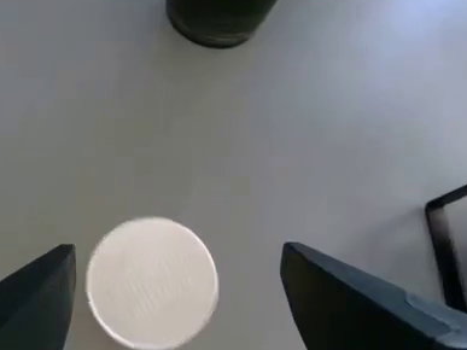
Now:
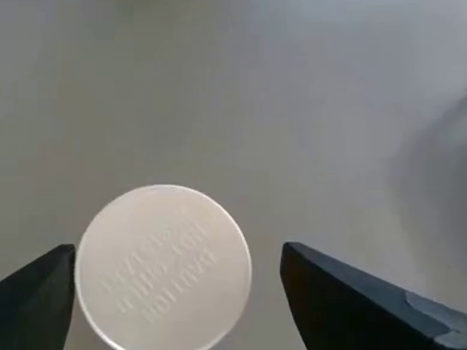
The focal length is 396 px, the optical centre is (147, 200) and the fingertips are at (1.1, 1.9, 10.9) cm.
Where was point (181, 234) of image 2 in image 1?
[169, 255]
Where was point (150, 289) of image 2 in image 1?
[140, 293]
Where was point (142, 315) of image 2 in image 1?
[133, 311]
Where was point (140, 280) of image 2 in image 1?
[134, 286]
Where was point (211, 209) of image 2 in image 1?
[193, 241]
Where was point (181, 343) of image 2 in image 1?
[161, 335]
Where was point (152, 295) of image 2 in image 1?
[142, 297]
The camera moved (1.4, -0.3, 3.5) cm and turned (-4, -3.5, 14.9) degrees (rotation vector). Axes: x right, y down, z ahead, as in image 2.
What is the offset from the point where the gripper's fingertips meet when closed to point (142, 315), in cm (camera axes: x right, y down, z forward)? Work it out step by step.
Match in image 1: (133, 311)
Lens distortion: small
Corrected for the turn = (133, 311) rotated by (4, 3.5, -14.9) degrees = (182, 279)
Disparity in x = 182 - 142 = 40 px
Pixels from centre = 182 - 147 = 35 px
Depth = (focal length · move right - pixels from centre · move ahead) / disparity = (396 · 1.4 - 35 · 3.5) / 40 = (554.4 - 122.5) / 40 = 431.9 / 40 = 10.8 cm
Right of the camera = (x - centre x) · depth / focal length = (142 - 147) · 10.8 / 396 = -0.1 cm
Down from the camera = (y - centre y) · depth / focal length = (315 - 200) · 10.8 / 396 = 3.1 cm
From the fingertips = (right, down, depth) - fingertips = (-0.1, 3.1, 10.8) - (1.1, 1.9, 10.9) = (-1.2, 1.2, -0.1) cm
Between the fingers? maybe
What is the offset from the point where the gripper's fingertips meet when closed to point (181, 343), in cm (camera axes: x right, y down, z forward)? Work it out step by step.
Match in image 1: (161, 335)
Lens distortion: small
Corrected for the turn = (161, 335) rotated by (4, 3.5, -14.9) degrees = (215, 295)
Disparity in y = 295 - 343 = -48 px
Pixels from centre = 295 - 200 = 95 px
Depth = (focal length · move down - pixels from centre · move ahead) / disparity = (396 · (-0.3) - 95 · 3.5) / (-48) = (-118.8 - 332.5) / (-48) = -451.3 / (-48) = 9.4 cm
Right of the camera = (x - centre x) · depth / focal length = (181 - 147) · 9.4 / 396 = 0.8 cm
Down from the camera = (y - centre y) · depth / focal length = (343 - 200) · 9.4 / 396 = 3.4 cm
From the fingertips = (right, down, depth) - fingertips = (0.8, 3.4, 9.4) - (1.1, 1.9, 10.9) = (-0.3, 1.5, -1.5) cm
Between the fingers? yes
